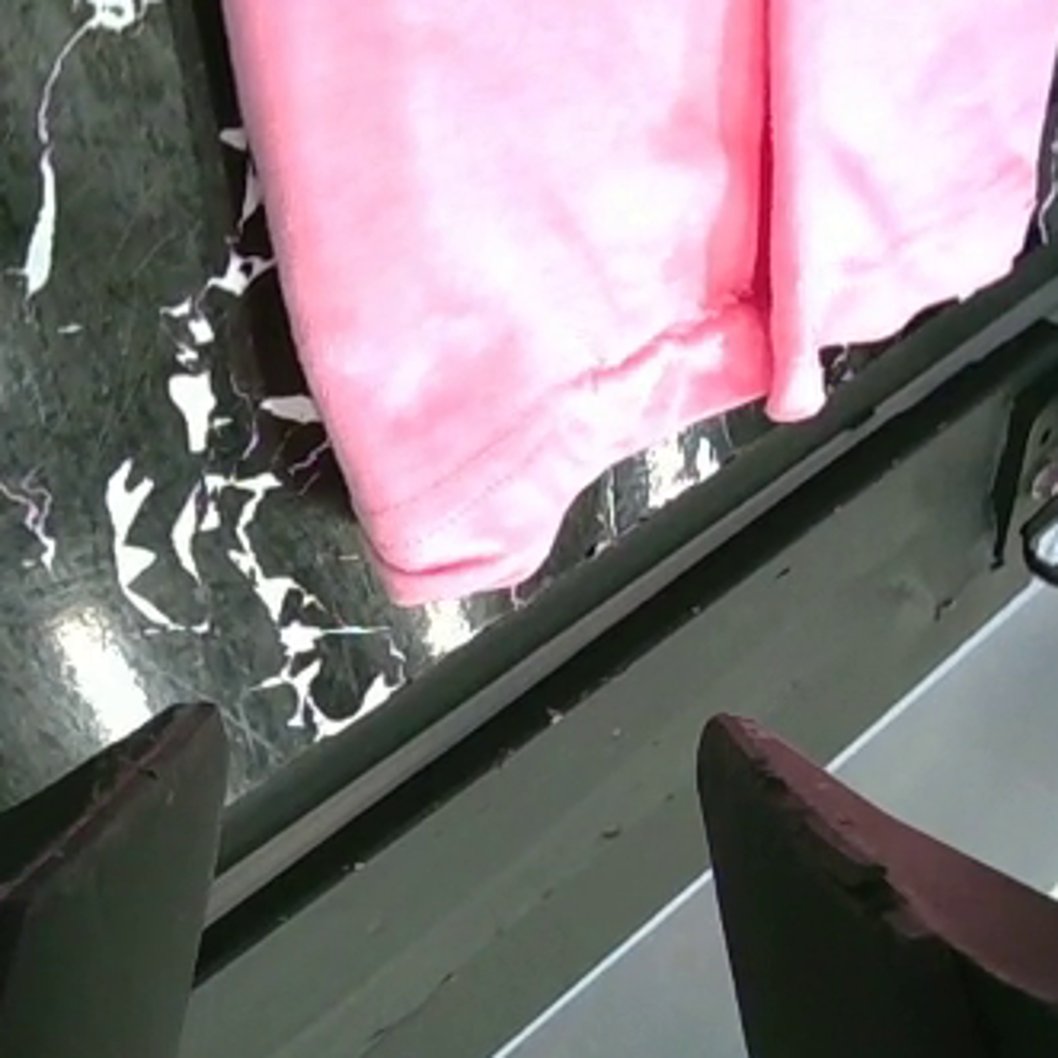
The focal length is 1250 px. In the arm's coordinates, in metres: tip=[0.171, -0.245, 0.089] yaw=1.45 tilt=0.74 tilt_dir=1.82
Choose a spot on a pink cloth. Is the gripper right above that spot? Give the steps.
Pink cloth: at (647, 97)
Where the gripper would land: (138, 468)
Offset right in the image: about 0.104 m
Offset up in the image: about 0.043 m
Image right, in the arm's axes = (cos(yaw), sin(yaw)) = (cos(1.45), sin(1.45)) = (0.121, 0.993)
Image up, in the arm's axes = (-sin(yaw), cos(yaw)) = (-0.993, 0.121)
Move = offset right * image right + offset up * image up = 0.104 * (0.121, 0.993) + 0.043 * (-0.993, 0.121) = (-0.030, 0.108) m
New position = tip + move = (0.171, -0.245) + (-0.030, 0.108) = (0.141, -0.137) m
Length of the move = sqrt((-0.030)^2 + 0.108^2) = 0.112 m
Lined up (within 0.02 m)? 0.112 >= 0.02, so no
